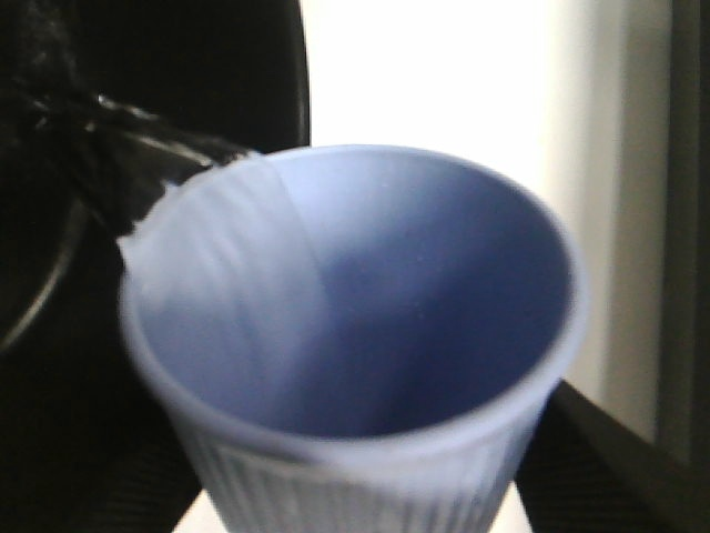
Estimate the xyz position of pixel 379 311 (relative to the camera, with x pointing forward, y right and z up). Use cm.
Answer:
(15.1, 0.8, -1.6)

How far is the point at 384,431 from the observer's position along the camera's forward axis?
16.4 centimetres

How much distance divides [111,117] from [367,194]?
10.2 centimetres

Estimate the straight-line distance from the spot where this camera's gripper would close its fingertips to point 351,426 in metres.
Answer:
0.05

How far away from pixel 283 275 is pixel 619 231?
0.853 feet

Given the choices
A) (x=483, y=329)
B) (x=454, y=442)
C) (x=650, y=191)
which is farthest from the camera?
(x=650, y=191)

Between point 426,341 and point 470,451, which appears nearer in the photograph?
point 470,451

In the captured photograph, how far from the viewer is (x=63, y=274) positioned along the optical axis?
0.18m

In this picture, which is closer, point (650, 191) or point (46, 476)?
point (46, 476)

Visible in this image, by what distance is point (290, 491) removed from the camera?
0.08 meters

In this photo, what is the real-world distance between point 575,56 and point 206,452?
14.33 inches

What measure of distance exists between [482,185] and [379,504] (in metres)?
0.07

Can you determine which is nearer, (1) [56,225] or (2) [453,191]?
(2) [453,191]

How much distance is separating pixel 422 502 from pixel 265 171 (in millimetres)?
79

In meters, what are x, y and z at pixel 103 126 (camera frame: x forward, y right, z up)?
(0.181, -0.081, 0.042)

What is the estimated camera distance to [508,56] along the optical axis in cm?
37.1

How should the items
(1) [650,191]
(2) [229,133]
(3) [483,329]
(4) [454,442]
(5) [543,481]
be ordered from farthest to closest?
(1) [650,191], (2) [229,133], (3) [483,329], (5) [543,481], (4) [454,442]

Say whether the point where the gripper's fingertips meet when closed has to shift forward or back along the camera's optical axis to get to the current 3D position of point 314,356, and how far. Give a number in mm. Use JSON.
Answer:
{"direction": "forward", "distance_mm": 35}

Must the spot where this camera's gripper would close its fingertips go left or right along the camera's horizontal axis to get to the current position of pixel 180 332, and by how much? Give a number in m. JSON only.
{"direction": "left", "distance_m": 0.038}

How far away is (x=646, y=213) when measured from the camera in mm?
327

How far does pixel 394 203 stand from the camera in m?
0.13

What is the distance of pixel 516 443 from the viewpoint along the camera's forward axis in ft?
0.28

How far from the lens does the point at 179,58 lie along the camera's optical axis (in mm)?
173

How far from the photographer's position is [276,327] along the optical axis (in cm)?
14.1

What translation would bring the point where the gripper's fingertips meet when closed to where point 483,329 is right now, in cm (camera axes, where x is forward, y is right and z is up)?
(1.3, 2.8, 1.4)

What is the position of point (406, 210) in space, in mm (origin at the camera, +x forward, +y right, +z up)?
(133, 13, 11)

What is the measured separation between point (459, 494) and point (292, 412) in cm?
7.4
